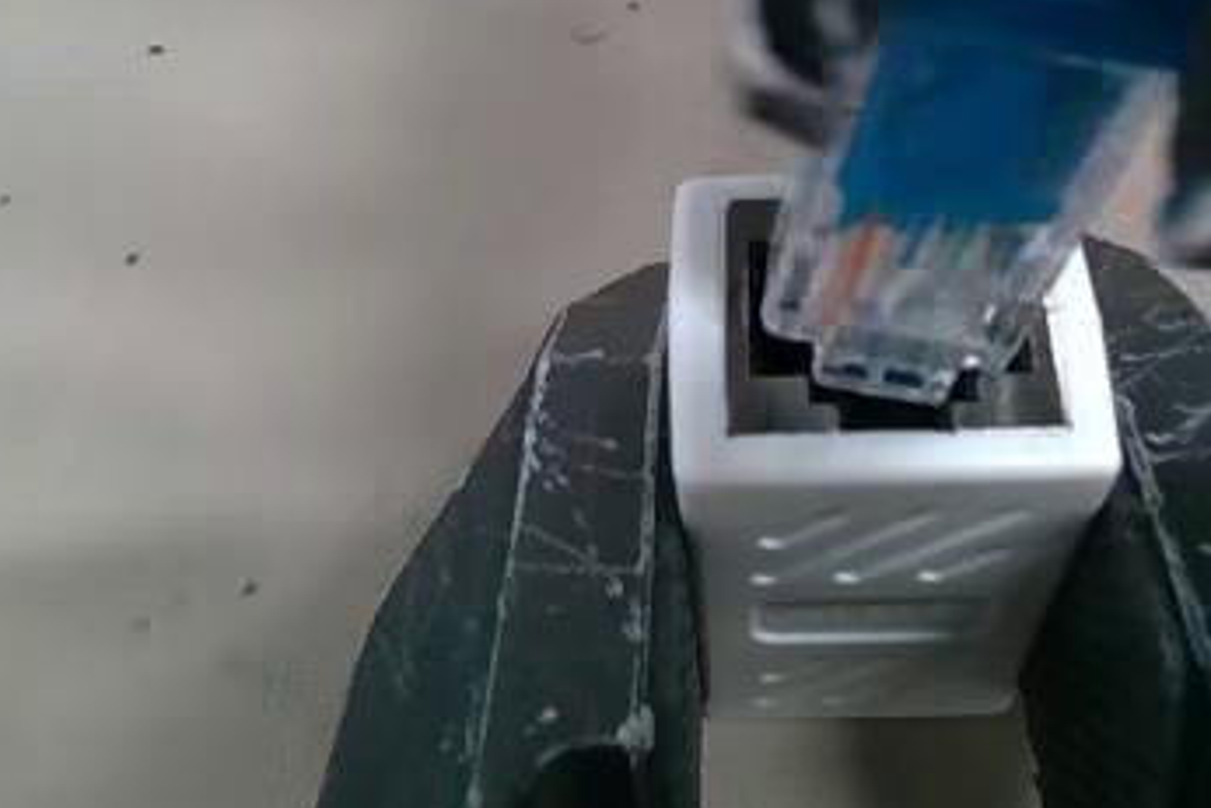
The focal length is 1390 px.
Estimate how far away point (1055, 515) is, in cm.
7.0
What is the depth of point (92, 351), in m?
0.10
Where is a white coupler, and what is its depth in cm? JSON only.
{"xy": [887, 494], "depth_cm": 6.9}
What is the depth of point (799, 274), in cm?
6.7
